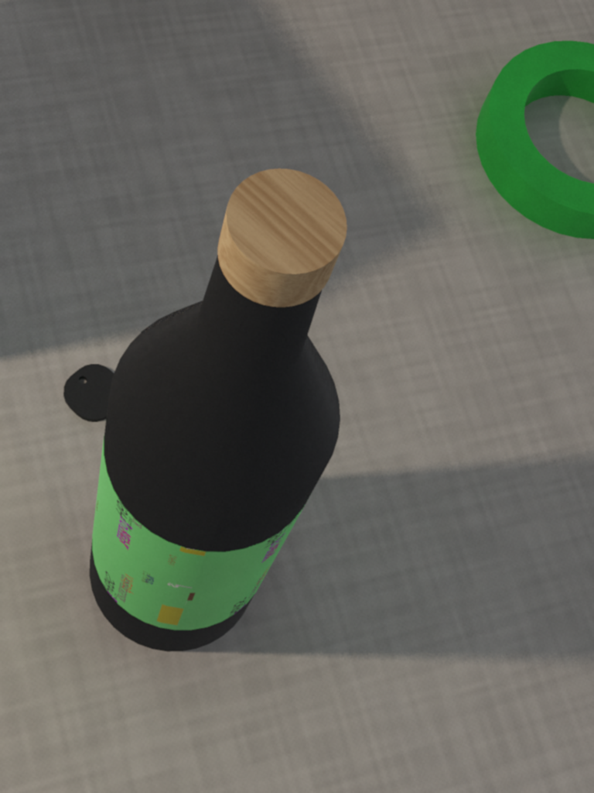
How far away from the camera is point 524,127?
27.28 inches

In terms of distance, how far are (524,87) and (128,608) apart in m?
0.369

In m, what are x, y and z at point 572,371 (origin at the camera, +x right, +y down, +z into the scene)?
(0.143, -0.013, 0.664)

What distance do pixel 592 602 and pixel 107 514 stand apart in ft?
0.868

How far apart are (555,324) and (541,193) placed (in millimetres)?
70

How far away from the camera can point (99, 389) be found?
1.995 ft

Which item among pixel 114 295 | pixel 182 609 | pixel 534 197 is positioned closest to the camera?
pixel 182 609

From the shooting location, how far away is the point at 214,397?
368mm

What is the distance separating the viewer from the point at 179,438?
38.3 centimetres

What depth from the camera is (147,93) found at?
68.7cm

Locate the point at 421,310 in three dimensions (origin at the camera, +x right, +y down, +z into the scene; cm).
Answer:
(6.4, -4.4, 66.2)

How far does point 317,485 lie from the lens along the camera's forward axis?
612 mm

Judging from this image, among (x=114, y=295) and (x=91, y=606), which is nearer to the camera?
(x=91, y=606)

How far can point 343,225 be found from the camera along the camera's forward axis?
315 mm

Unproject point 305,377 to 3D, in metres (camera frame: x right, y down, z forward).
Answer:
(0.002, -0.006, 0.377)

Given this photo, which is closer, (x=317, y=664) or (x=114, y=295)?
(x=317, y=664)

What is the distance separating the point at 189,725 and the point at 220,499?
0.646 feet

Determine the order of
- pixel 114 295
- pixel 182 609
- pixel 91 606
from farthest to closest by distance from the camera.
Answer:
pixel 114 295 → pixel 91 606 → pixel 182 609

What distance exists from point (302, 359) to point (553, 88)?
41.9 cm

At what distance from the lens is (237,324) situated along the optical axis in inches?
13.20

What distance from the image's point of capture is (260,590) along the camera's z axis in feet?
1.922

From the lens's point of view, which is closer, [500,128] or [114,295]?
[114,295]

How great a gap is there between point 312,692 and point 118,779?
93 millimetres
